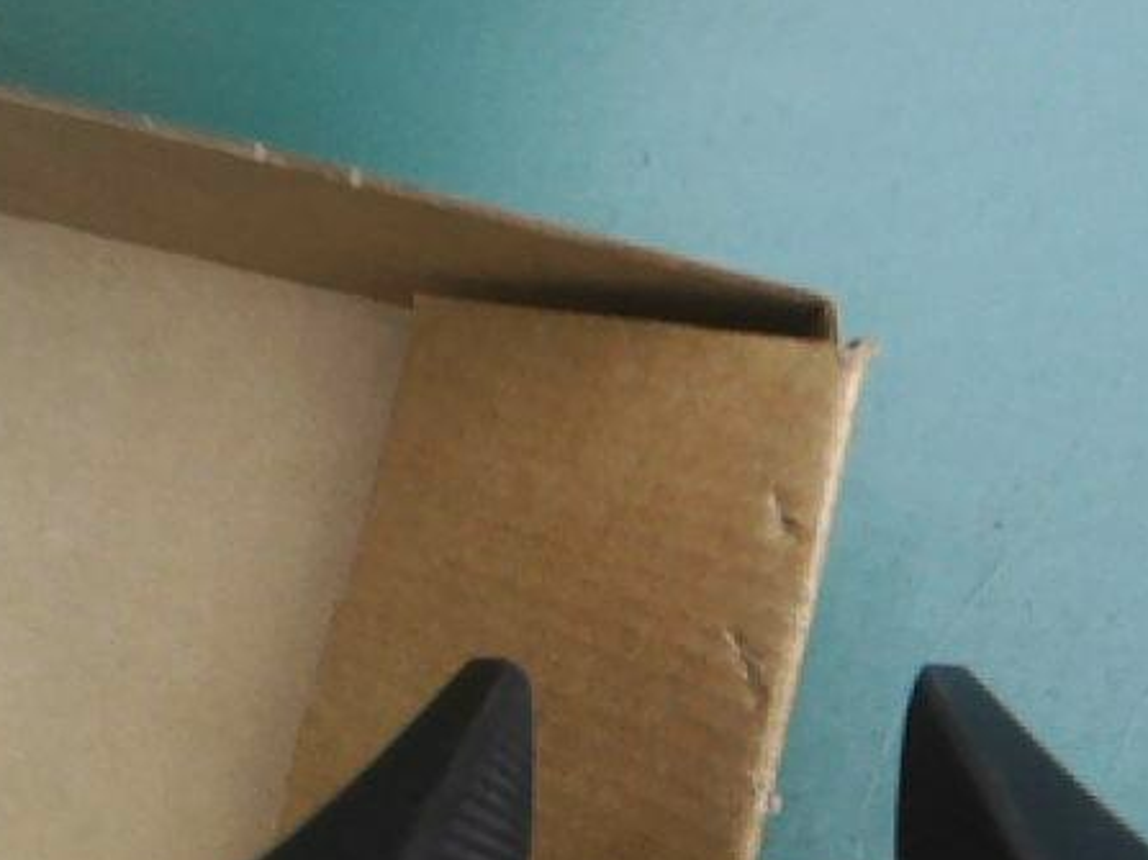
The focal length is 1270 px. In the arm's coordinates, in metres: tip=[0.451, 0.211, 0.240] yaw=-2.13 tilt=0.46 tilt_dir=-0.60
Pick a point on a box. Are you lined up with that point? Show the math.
Box: pixel (263, 440)
Spot straight below the gripper: (689, 640)
Error right in the picture ~ -0.090 m
Error up in the picture ~ 0.039 m
Picture right, in the arm's axes = (cos(yaw), sin(yaw)) = (cos(-2.13), sin(-2.13)) = (-0.531, -0.848)
Picture up, in the arm's axes = (-sin(yaw), cos(yaw)) = (0.848, -0.531)
Move = error right * picture right + error up * picture up = -0.090 * (-0.531, -0.848) + 0.039 * (0.848, -0.531) = (0.081, 0.056) m
Goal = tip + move = (0.451, 0.211) + (0.081, 0.056) = (0.532, 0.267) m
Length of the move = sqrt(0.081**2 + 0.056**2) = 0.098 m
Lined up (within 0.02 m)? 0.098 >= 0.02, so no
